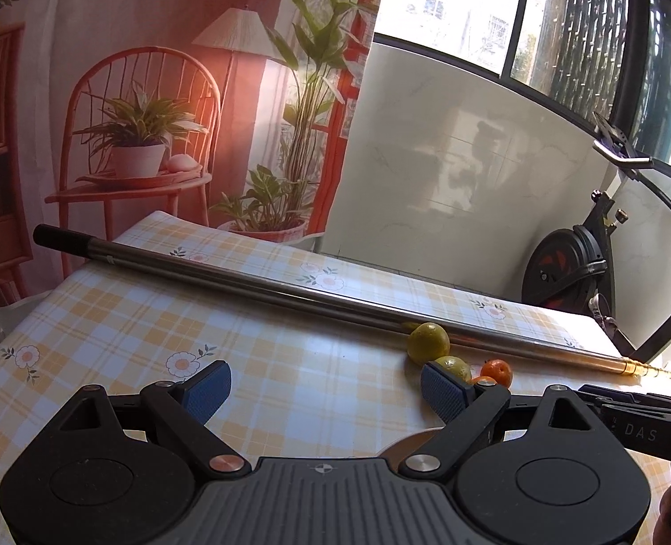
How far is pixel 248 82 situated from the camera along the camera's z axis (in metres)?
0.778

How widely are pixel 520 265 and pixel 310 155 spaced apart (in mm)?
1181

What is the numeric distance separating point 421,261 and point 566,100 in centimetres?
120.2

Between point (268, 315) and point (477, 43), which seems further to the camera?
point (477, 43)

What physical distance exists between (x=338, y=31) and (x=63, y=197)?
0.912 metres

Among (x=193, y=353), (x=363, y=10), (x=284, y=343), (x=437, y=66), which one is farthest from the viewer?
(x=437, y=66)

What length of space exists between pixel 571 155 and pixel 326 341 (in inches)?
61.32

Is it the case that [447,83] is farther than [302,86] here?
Yes

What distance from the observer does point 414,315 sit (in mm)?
378

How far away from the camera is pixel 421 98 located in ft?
3.952

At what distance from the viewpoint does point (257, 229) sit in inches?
42.18

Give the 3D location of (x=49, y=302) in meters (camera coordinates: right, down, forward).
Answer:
(-0.326, 0.030, 0.274)

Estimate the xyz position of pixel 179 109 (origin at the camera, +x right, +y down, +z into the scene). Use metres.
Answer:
(-0.382, -0.412, 0.694)

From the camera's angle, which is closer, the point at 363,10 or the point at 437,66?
the point at 363,10

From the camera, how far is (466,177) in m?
1.356

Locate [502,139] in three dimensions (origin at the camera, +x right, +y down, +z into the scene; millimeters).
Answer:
(733, -589, 1250)

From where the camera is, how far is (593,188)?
4.094ft

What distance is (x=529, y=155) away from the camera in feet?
4.146

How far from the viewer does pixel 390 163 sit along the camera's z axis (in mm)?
1351

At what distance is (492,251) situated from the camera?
4.954 ft

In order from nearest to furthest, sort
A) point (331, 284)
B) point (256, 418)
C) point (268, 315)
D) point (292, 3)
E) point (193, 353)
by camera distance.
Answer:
1. point (256, 418)
2. point (193, 353)
3. point (268, 315)
4. point (331, 284)
5. point (292, 3)

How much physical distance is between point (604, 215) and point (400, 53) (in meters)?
1.017

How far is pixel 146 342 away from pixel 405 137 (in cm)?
128.3
